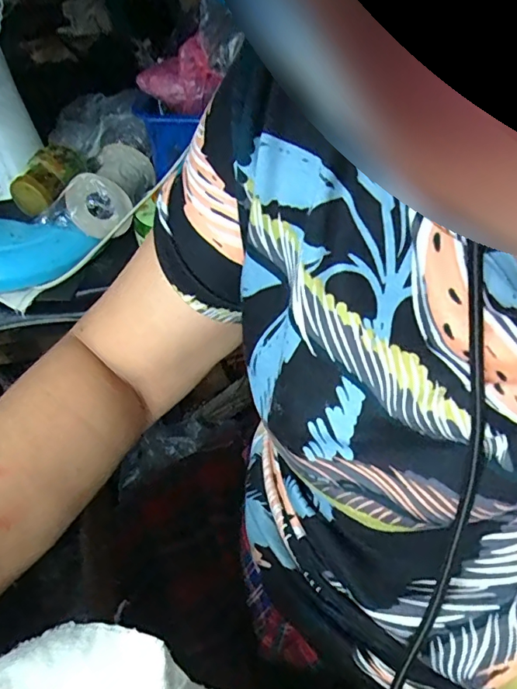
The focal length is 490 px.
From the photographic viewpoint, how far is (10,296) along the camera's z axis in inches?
24.16

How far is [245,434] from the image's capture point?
54.0 centimetres

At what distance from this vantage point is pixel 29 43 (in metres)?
1.228

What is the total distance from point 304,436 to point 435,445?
2.60 inches

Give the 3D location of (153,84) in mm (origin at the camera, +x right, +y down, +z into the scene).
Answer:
(-146, -361, 681)

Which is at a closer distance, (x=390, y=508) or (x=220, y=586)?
(x=390, y=508)

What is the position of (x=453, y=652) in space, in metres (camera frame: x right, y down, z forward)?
(0.089, 0.141, 0.224)

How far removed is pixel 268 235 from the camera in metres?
0.228

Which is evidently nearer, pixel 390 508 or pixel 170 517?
pixel 390 508

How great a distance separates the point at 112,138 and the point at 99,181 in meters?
0.122

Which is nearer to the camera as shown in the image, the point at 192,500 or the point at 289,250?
the point at 289,250

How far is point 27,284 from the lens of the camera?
62.1cm

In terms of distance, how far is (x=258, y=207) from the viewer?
220 mm

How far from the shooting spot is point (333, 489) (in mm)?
255

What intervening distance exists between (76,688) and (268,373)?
0.551 ft

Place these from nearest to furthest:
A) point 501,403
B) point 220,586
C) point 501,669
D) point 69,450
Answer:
point 501,403 < point 501,669 < point 69,450 < point 220,586

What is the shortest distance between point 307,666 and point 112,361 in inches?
9.99

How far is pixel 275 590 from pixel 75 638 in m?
0.162

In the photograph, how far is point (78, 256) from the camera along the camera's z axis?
0.641 metres

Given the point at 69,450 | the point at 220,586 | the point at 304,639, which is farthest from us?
the point at 220,586

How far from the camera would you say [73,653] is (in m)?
0.218

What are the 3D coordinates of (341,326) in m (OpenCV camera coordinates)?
(0.039, -0.009, 0.229)

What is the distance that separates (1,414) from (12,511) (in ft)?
0.189
